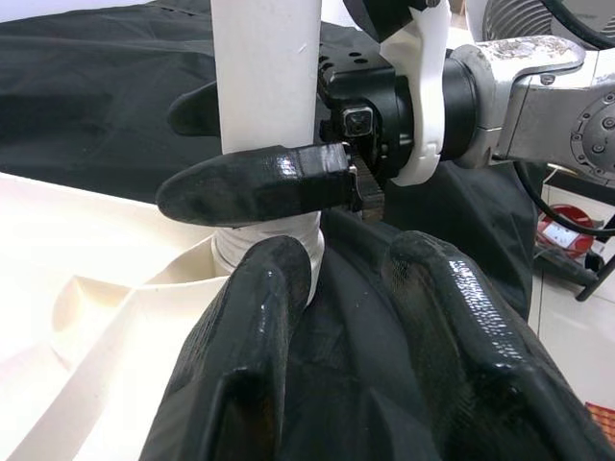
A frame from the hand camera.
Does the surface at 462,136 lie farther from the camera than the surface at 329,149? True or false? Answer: true
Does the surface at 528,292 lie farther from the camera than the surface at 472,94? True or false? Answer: true
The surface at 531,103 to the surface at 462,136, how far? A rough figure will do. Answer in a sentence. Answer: Measured point to point, the surface at 531,103 and the surface at 462,136 are 3 centimeters apart.
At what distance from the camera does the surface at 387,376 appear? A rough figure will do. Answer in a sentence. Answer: The surface at 387,376 is at a depth of 18 centimeters.
